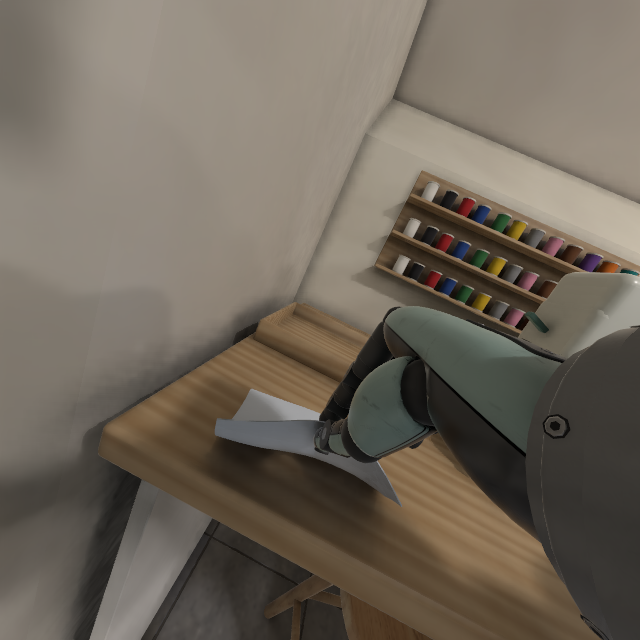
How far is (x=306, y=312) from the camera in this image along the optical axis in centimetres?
55.8

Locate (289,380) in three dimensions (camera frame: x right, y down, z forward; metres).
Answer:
(-0.039, 0.077, 0.320)

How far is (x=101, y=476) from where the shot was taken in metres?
0.251

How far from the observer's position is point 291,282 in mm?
634

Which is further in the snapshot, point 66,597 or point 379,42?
point 379,42

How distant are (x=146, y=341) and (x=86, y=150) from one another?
14.8 cm

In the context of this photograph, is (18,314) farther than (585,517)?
Yes

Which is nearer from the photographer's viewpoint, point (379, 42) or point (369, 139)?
point (379, 42)

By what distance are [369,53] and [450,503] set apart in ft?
2.080

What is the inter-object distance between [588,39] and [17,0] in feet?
3.301

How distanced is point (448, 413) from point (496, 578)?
0.764ft

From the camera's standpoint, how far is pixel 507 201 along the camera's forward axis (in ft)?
2.046

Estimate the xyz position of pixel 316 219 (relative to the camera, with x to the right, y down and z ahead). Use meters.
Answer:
(-0.008, -0.231, 0.580)

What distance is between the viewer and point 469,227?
2.058ft

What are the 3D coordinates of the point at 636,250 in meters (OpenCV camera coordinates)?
(0.761, -0.167, 0.607)

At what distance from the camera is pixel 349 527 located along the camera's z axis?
0.177 m

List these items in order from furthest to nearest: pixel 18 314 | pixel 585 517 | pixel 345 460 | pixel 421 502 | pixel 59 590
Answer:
1. pixel 59 590
2. pixel 421 502
3. pixel 345 460
4. pixel 18 314
5. pixel 585 517

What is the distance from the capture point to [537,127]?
697mm

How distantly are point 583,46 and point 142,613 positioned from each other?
1.484 metres

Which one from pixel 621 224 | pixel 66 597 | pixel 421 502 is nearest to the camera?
pixel 421 502

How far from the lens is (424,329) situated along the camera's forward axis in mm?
94

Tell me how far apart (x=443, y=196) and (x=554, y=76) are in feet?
1.294

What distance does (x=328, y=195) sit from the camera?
22.94 inches
